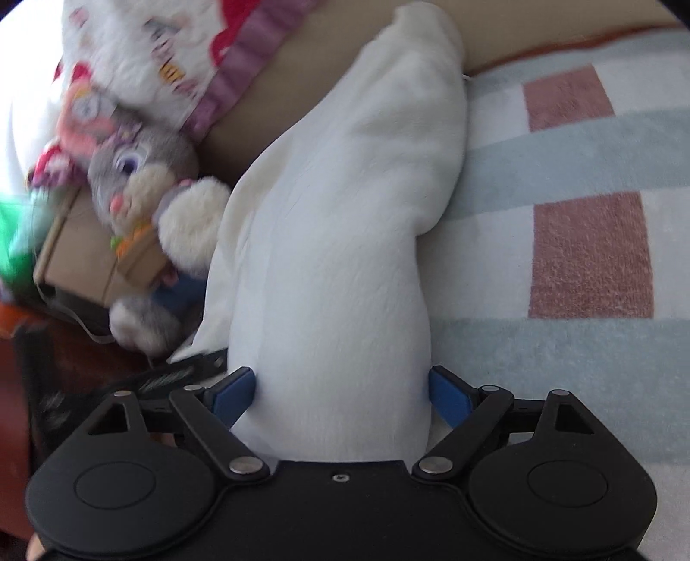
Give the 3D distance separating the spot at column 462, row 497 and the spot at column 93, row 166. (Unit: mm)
I'd say 615 mm.

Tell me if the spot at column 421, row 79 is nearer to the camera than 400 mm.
yes

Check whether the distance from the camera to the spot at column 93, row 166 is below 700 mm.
yes

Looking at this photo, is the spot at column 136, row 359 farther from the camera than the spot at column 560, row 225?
yes

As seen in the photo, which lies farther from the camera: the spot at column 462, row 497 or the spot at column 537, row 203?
The more distant is the spot at column 537, row 203.

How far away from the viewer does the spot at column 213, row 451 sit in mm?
60 mm from the camera.

